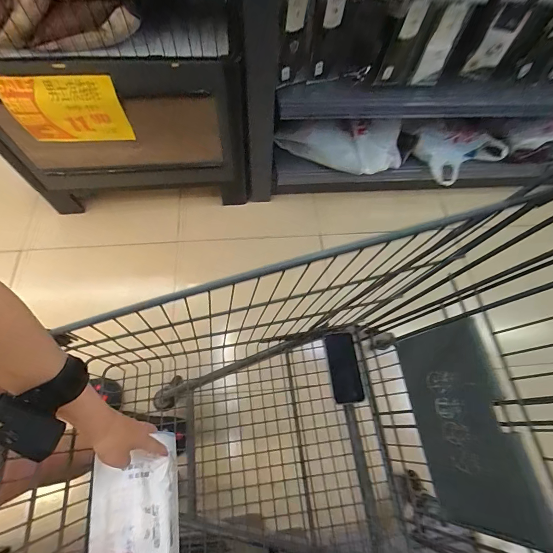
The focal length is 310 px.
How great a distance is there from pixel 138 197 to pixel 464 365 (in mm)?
1247

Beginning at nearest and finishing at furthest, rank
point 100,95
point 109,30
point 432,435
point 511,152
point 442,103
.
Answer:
1. point 432,435
2. point 109,30
3. point 100,95
4. point 442,103
5. point 511,152

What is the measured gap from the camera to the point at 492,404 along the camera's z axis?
40.5 cm

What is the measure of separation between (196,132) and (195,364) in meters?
0.756

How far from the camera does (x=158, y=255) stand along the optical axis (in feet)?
4.257

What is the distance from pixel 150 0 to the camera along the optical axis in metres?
0.663

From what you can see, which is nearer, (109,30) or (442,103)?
(109,30)

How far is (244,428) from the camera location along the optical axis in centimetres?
59.3

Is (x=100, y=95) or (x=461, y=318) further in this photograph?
(x=100, y=95)

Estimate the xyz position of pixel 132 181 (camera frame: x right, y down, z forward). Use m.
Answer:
(-0.542, -0.358, 1.153)

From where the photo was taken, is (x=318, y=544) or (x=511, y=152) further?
(x=511, y=152)

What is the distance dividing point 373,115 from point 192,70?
63.7cm

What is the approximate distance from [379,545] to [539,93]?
1.526 meters

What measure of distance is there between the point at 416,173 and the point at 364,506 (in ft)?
3.916

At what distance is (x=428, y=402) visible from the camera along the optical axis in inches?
19.29

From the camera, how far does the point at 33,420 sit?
0.286 m

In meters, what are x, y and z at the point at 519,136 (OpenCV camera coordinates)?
(0.985, -0.570, 1.239)

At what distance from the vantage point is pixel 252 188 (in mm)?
1288

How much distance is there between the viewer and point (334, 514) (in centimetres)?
55.0

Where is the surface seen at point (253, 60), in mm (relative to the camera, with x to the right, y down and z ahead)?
(-67, -623, 879)

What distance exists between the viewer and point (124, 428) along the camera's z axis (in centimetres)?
37.9

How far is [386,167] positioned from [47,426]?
4.354 feet

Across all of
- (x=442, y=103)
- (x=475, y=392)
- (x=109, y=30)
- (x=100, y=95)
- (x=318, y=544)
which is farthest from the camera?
(x=442, y=103)
